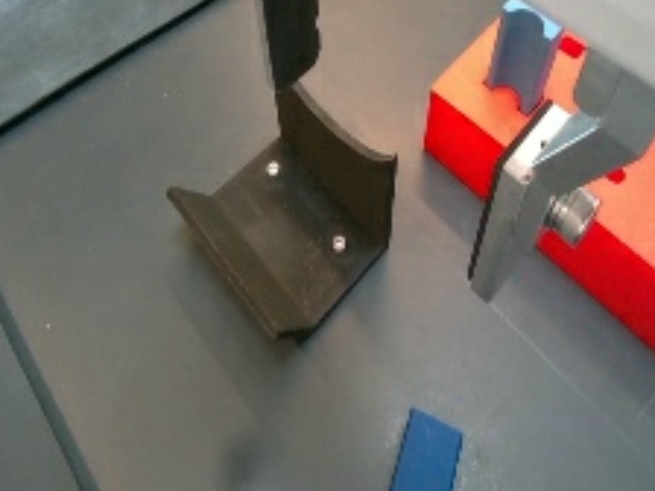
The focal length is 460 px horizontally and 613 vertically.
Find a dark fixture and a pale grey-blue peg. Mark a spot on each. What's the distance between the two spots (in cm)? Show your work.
Dark fixture: at (288, 235), depth ≈ 33.9 cm
Pale grey-blue peg: at (524, 51), depth ≈ 32.6 cm
Offset in the image plane ≈ 19.8 cm
Depth offset = 33.9 − 32.6 = 1.3 cm
Straight-line distance = √(offset in the image plane² + depth offset²) = √(19.8² + 1.3²) = 19.8 cm
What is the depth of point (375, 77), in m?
0.43
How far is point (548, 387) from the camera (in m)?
0.30
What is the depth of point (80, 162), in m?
0.38
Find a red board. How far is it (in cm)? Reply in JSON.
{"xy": [624, 235], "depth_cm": 29.0}
